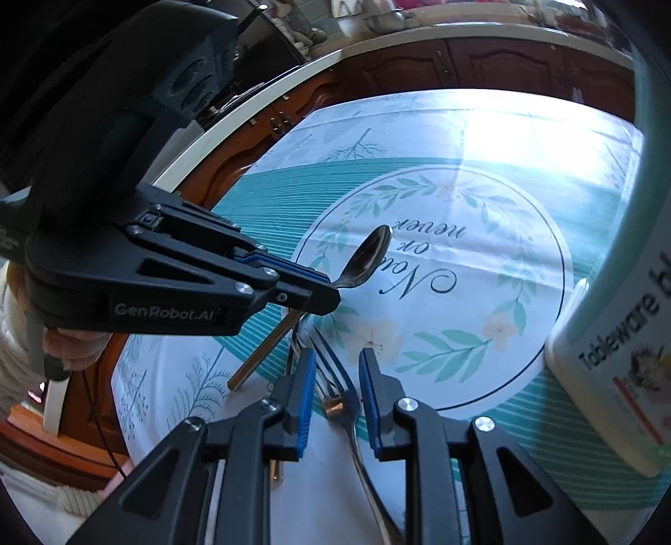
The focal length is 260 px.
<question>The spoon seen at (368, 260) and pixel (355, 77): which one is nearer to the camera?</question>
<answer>The spoon seen at (368, 260).</answer>
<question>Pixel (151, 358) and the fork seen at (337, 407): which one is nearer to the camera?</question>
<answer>The fork seen at (337, 407).</answer>
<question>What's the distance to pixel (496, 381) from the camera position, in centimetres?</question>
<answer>10.2 centimetres.</answer>
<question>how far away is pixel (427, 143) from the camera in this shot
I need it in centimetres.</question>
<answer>22.9 centimetres.</answer>
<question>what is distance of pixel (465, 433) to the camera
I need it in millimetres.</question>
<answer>67 millimetres.</answer>
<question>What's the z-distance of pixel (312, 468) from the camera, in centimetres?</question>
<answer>11.6 centimetres.</answer>
